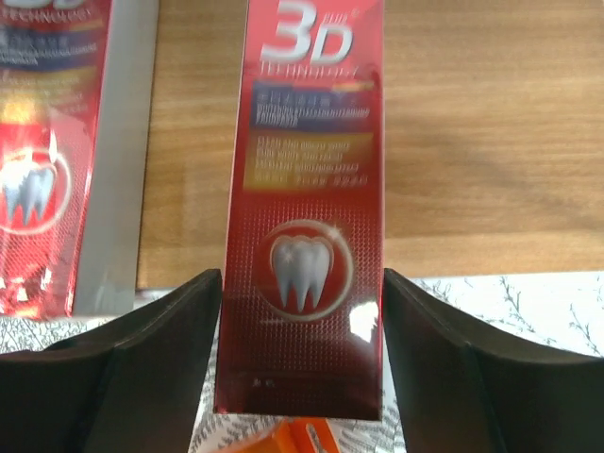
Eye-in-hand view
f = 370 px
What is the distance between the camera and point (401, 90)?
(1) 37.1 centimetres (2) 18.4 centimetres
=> 2
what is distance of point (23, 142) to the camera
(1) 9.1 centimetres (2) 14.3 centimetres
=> 2
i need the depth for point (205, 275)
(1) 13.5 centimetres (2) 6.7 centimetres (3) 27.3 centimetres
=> 1
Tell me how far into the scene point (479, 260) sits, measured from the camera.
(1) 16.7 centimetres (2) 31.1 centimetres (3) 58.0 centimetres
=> 1
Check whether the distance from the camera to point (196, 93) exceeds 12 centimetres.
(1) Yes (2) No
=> 1
